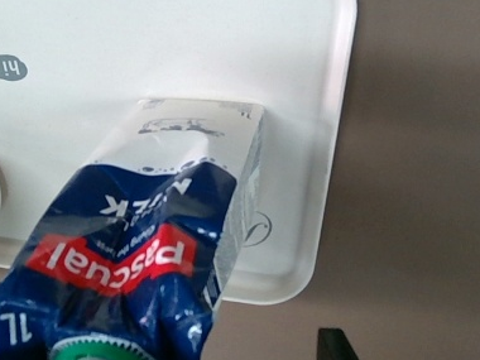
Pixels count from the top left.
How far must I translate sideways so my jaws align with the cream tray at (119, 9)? Something like 0.039 m left.
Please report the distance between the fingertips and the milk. Around 0.049 m to the milk.
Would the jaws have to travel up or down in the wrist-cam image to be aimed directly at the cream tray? It's up.
